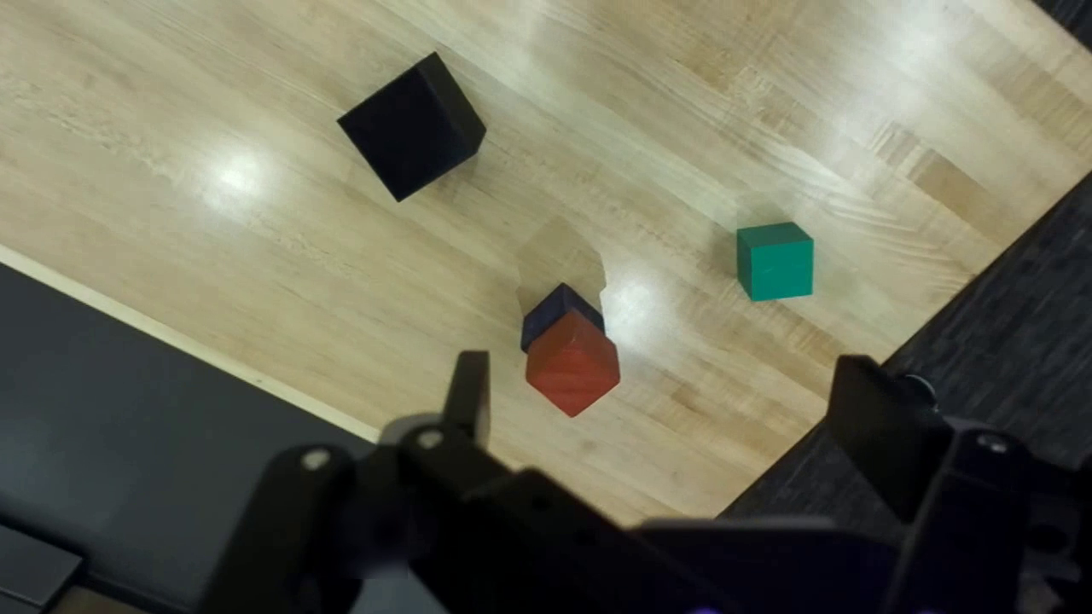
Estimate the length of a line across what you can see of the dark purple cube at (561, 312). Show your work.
True size ≈ 5.9 cm
Opposite edges: (522, 324), (590, 304)
Size in pixels = sqrt((590 - 522)^2 + (324 - 304)^2) = 71 px
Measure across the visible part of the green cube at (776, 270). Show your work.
True size ≈ 5.9 cm
Opposite edges: (772, 224), (779, 299)
Size in pixels = sqrt((779 - 772)^2 + (299 - 224)^2) = 75 px
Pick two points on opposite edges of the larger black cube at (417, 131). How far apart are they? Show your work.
True size ≈ 6.5 cm
Opposite edges: (385, 85), (447, 172)
Size in pixels = sqrt((447 - 385)^2 + (172 - 85)^2) = 107 px
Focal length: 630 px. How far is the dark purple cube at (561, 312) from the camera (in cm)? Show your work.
Depth = focal length * true size / size in pixels = 630 * 5.9 / 71 = 52.4 cm
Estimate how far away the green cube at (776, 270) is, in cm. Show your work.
Depth = focal length * true size / size in pixels = 630 * 5.9 / 75 = 49.6 cm
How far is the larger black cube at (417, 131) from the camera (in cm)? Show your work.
Depth = focal length * true size / size in pixels = 630 * 6.5 / 107 = 38.3 cm
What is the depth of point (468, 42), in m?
0.441
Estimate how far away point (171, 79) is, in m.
0.462
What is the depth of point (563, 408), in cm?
46.1
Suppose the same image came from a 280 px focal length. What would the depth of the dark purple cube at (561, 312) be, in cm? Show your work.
Depth = focal length * true size / size in pixels = 280 * 5.9 / 71 = 23.3 cm
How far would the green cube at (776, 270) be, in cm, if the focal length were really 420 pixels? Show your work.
Depth = focal length * true size / size in pixels = 420 * 5.9 / 75 = 33.0 cm
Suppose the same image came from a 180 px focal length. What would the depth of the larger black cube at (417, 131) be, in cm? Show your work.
Depth = focal length * true size / size in pixels = 180 * 6.5 / 107 = 10.9 cm
